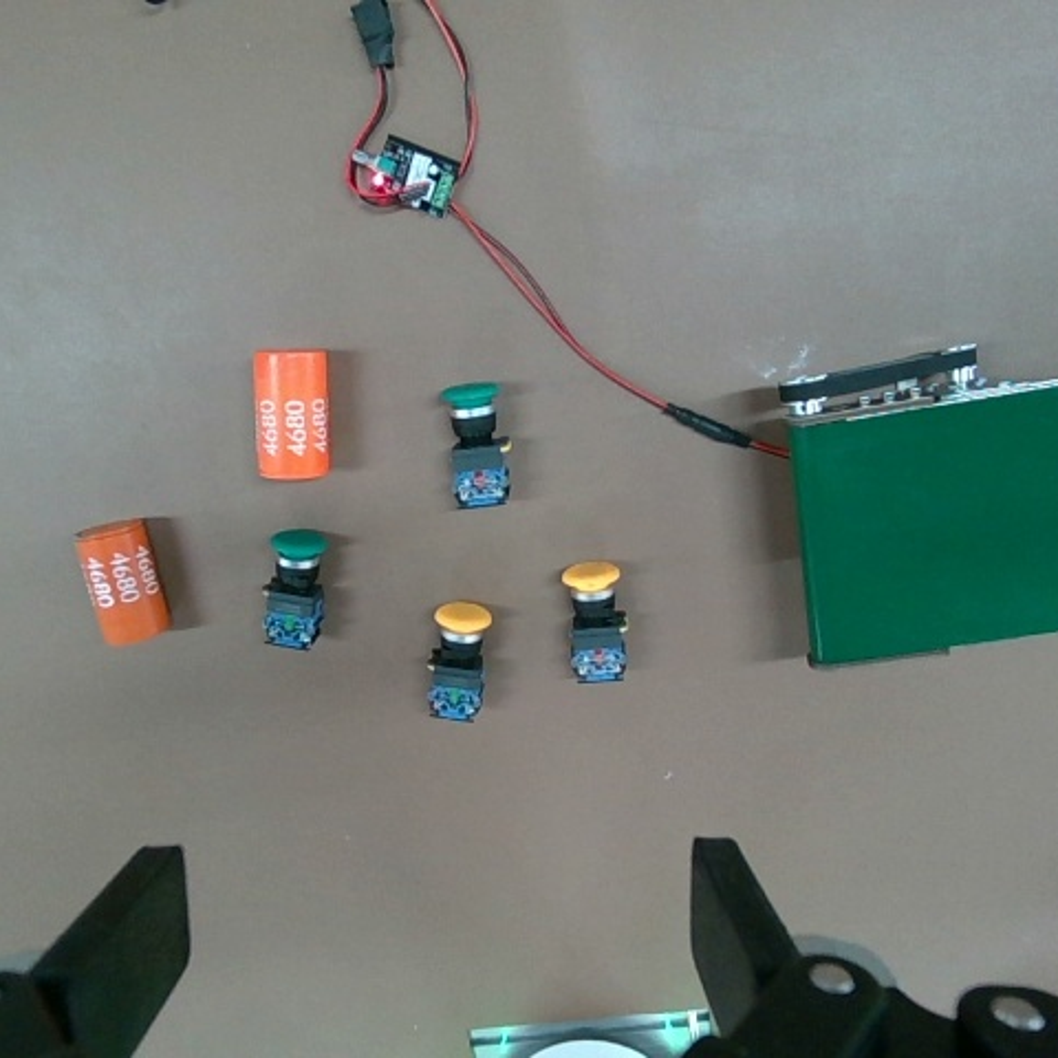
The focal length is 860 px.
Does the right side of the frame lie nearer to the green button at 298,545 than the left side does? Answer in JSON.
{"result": "no"}
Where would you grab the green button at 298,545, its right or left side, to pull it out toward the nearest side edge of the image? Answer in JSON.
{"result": "left"}
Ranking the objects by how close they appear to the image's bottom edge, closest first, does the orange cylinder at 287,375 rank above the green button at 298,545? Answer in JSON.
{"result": "no"}
